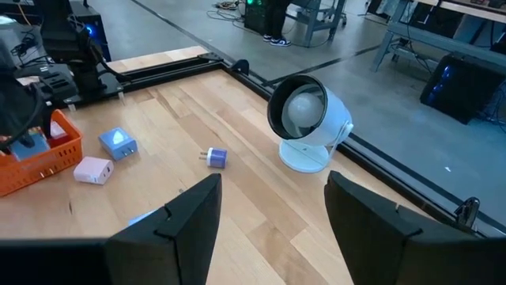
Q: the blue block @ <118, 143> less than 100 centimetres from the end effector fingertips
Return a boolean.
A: true
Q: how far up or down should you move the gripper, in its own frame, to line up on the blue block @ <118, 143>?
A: 11.6 centimetres down
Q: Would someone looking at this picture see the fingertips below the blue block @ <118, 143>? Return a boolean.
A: true
